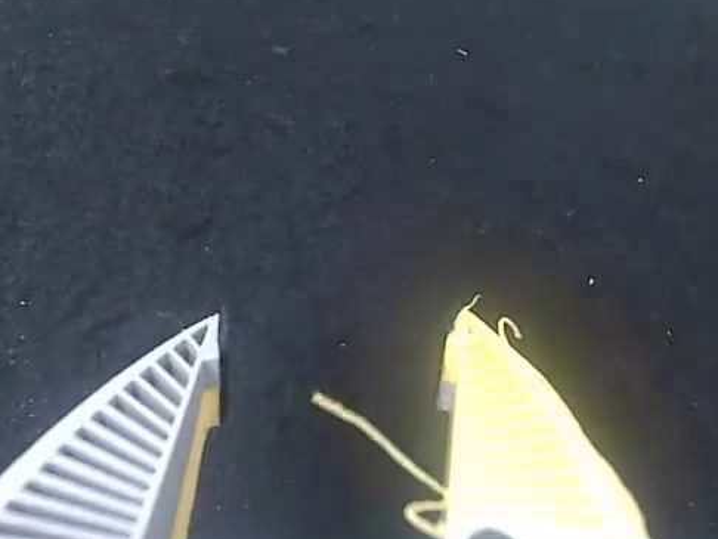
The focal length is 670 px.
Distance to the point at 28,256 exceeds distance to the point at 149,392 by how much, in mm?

That's about 81 millimeters.

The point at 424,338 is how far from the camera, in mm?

Depth: 197 millimeters.

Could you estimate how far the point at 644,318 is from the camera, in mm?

It's 215 millimeters away.

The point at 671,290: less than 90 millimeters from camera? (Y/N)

N

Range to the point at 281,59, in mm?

The point at 281,59 sits about 237 millimeters away.

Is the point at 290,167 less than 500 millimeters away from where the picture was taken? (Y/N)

Y

